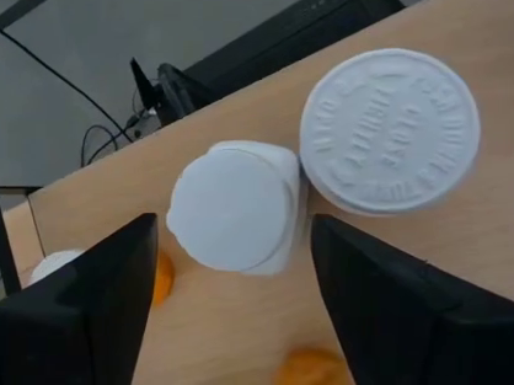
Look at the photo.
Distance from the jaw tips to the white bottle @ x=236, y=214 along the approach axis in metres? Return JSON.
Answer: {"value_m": 0.015}
